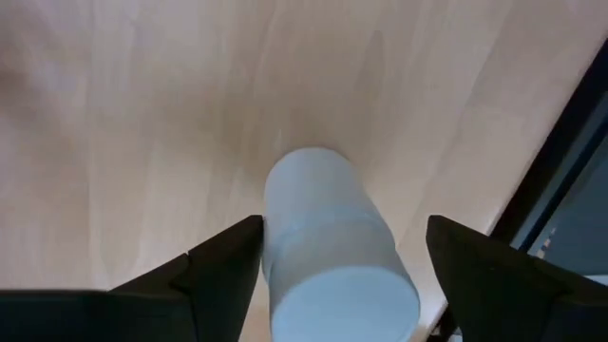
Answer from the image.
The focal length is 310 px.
**Question:** I want to know how far the bottle located at [328, 238] is from the camera.
**Answer:** Approximately 7.9 cm.

**Question:** Let me know the depth of pixel [589, 42].
**Answer:** Close to 12.7 cm.

**Question:** Camera-to-pixel [93, 61] range?
**Answer:** I'd say 10.9 cm.

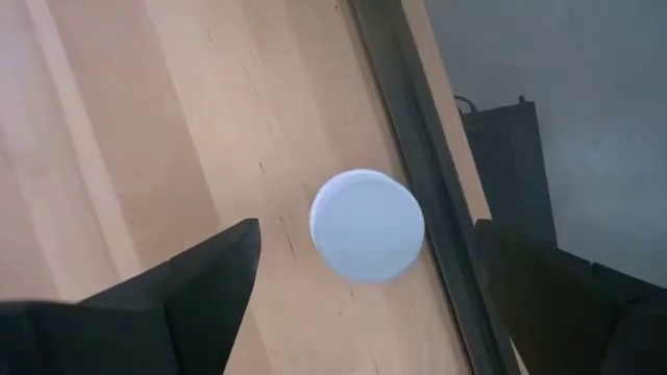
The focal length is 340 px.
**Question:** I want to know how far the white cap located at [367, 226] is from the camera.
**Answer:** Approximately 10.7 cm.

**Question:** Let me know the depth of pixel [568, 53].
**Answer:** Close to 94.7 cm.

**Question:** Camera-to-pixel [168, 308] range?
**Answer:** I'd say 6.1 cm.

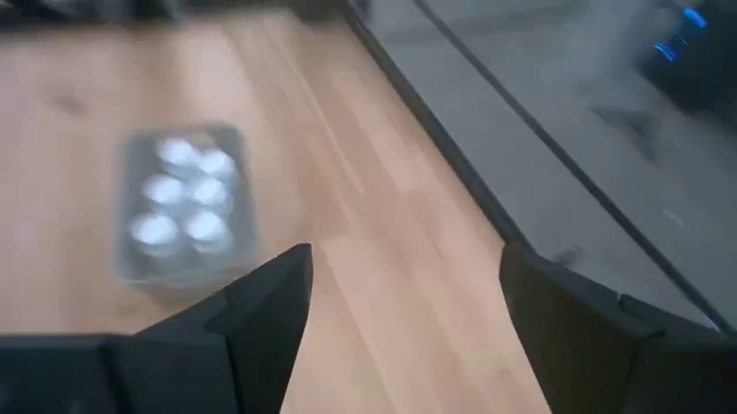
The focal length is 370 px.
**Question:** I want to know how far the basket located at [128, 267] is from the camera.
**Answer:** Approximately 37.9 cm.

**Question:** Let me know the depth of pixel [321, 275].
**Answer:** Close to 46.4 cm.

**Question:** Camera-to-pixel [612, 18] range?
**Answer:** I'd say 277.6 cm.

